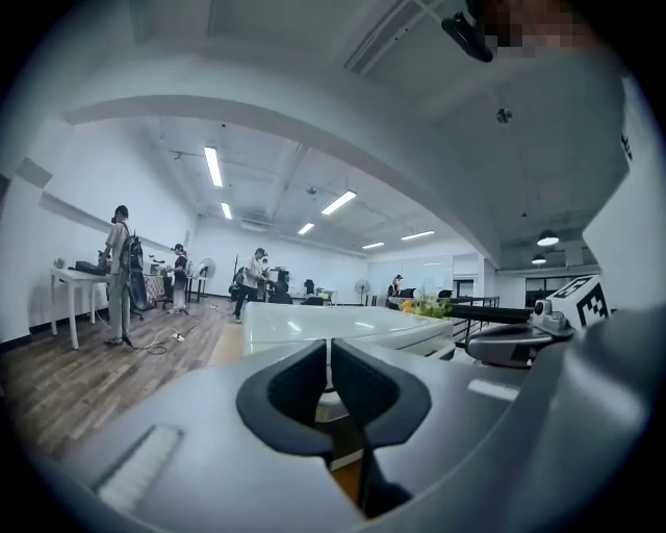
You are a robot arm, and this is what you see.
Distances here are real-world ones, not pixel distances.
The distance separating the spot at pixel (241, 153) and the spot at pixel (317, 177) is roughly 175cm.
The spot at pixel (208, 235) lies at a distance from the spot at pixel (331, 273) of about 449cm.
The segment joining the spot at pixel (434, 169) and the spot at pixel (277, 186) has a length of 353cm.
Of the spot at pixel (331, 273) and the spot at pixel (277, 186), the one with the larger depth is the spot at pixel (331, 273).
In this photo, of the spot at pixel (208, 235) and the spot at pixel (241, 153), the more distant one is the spot at pixel (208, 235).
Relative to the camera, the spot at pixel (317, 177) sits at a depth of 344cm.
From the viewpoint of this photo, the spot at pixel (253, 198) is 431cm away.
